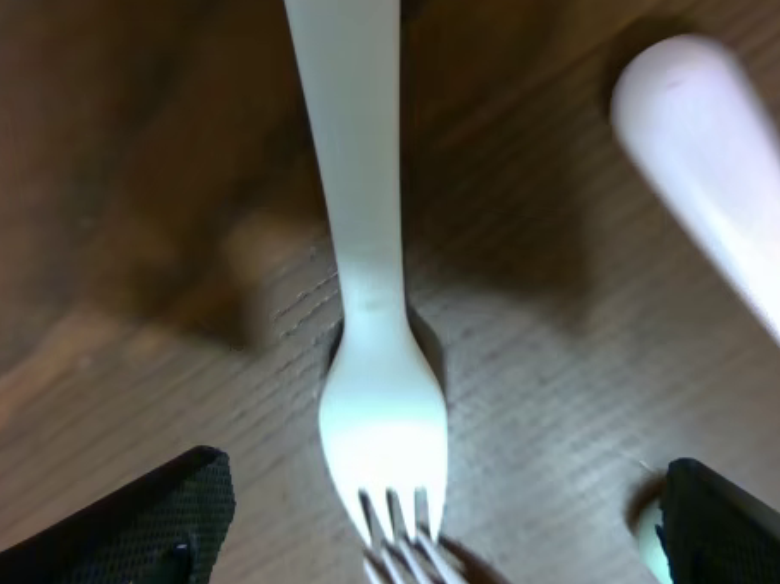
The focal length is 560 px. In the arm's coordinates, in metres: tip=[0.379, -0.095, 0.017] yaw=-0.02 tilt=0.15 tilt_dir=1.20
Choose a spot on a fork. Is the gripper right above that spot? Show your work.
Fork: pixel (381, 413)
Where the gripper would land: (436, 434)
Offset right in the picture ≈ -0.012 m
Offset up in the picture ≈ 0.005 m
Picture right, in the arm's axes = (cos(yaw), sin(yaw)) = (cos(-0.02), sin(-0.02)) = (1.000, -0.020)
Picture up, in the arm's axes = (-sin(yaw), cos(yaw)) = (0.020, 1.000)
Move = offset right × picture right + offset up × picture up = -0.012 × (1.000, -0.020) + 0.005 × (0.020, 1.000) = (-0.012, 0.005) m
New position = tip + move = (0.379, -0.095) + (-0.012, 0.005) = (0.367, -0.090) m
Distance to move = √((-0.012)² + 0.005²) = 0.013 m
Lined up (within 0.02 m)? 0.013 < 0.02, so yes
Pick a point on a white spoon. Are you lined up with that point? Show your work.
White spoon: pixel (693, 125)
Where the gripper would land: (436, 434)
Offset right in the picture ≈ 0.046 m
Offset up in the picture ≈ 0.061 m
Picture right, in the arm's axes = (cos(yaw), sin(yaw)) = (cos(-0.02), sin(-0.02)) = (1.000, -0.020)
Picture up, in the arm's axes = (-sin(yaw), cos(yaw)) = (0.020, 1.000)
Move = offset right × picture right + offset up × picture up = 0.046 × (1.000, -0.020) + 0.061 × (0.020, 1.000) = (0.047, 0.060) m
New position = tip + move = (0.379, -0.095) + (0.047, 0.060) = (0.426, -0.035) m
Distance to move = √(0.047² + 0.060²) = 0.076 m
Lined up (within 0.02 m)? 0.076 ≥ 0.02, so no
